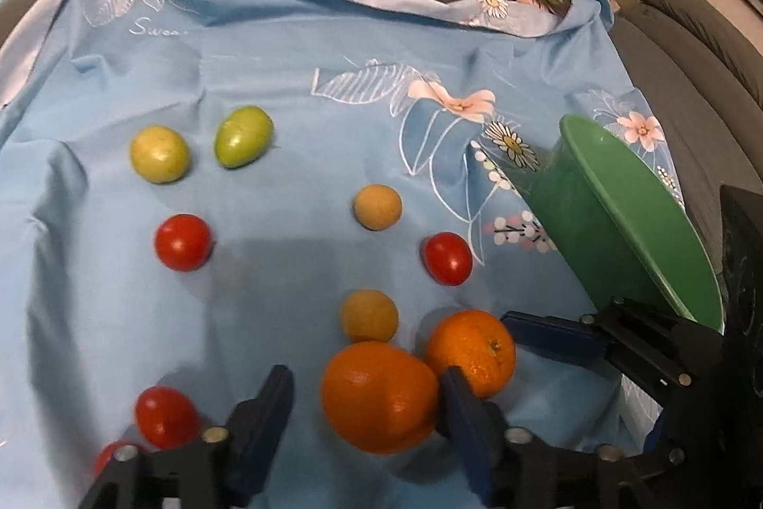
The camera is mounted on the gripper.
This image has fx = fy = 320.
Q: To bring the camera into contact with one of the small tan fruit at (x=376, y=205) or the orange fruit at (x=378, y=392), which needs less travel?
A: The orange fruit.
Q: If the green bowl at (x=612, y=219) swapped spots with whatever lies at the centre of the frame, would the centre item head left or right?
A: Right.
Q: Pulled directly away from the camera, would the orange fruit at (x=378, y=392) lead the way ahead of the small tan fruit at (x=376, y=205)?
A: No.
